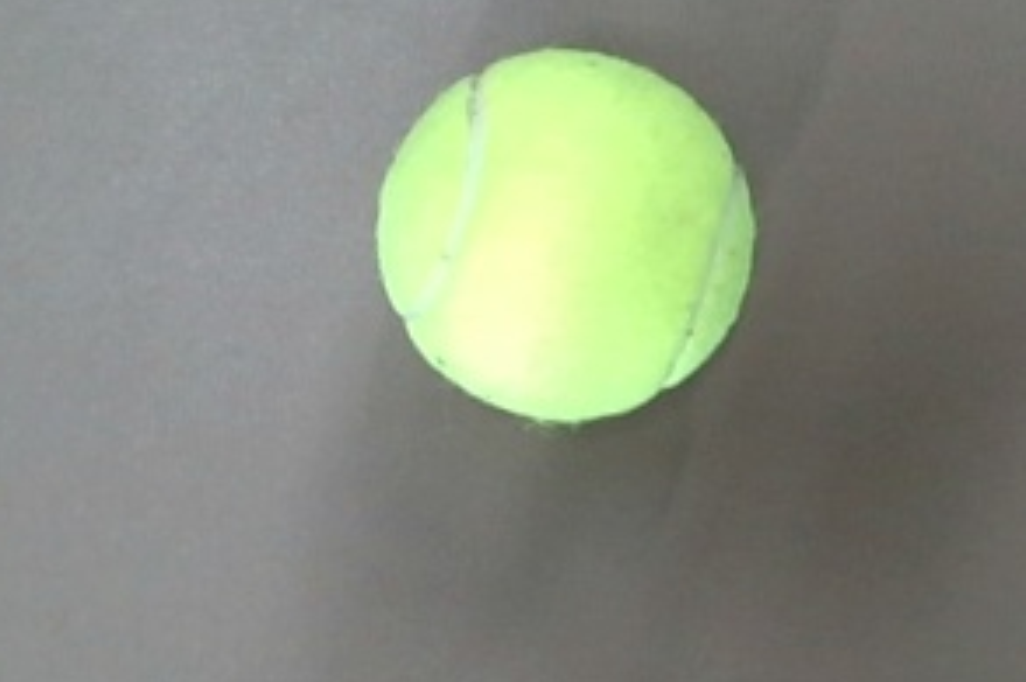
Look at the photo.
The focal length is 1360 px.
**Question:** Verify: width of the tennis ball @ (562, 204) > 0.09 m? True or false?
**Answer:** false

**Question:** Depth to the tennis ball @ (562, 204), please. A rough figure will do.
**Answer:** About 22 cm from the camera.

